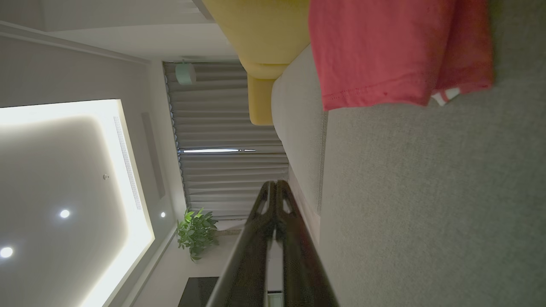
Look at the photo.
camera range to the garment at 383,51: 13.8 centimeters
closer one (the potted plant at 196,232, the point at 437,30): the point at 437,30
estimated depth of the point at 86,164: 230.2 centimeters
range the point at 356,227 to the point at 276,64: 142.1 centimeters
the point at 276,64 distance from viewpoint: 142.6 centimeters
